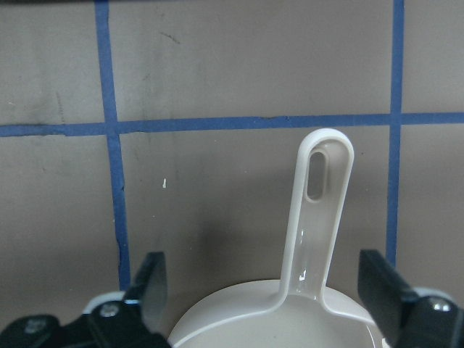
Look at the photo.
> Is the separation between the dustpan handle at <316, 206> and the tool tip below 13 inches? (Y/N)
Y.
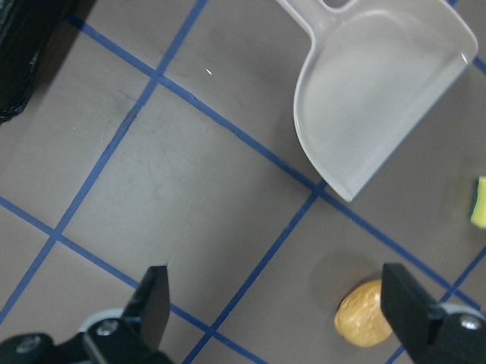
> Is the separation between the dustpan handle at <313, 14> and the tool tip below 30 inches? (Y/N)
Y.
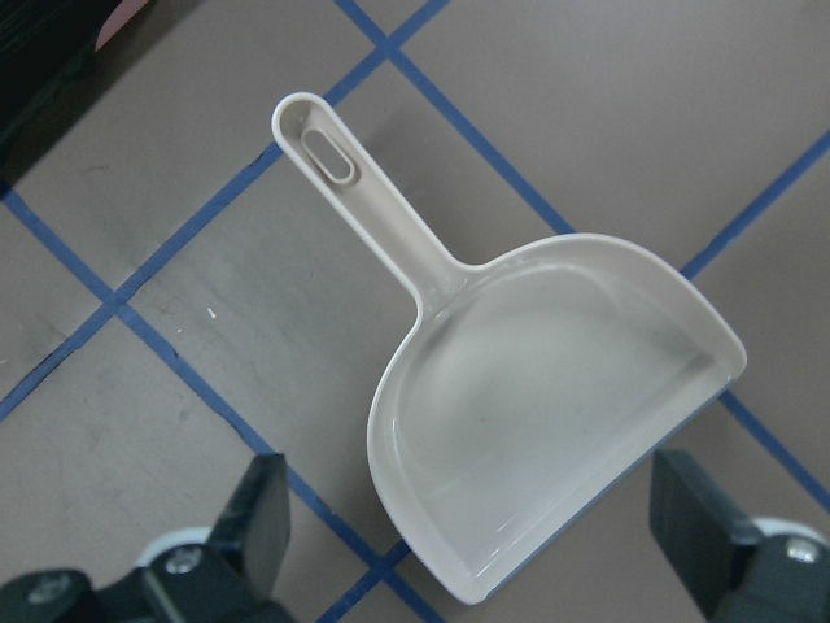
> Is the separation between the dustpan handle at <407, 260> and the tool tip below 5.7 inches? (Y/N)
N.
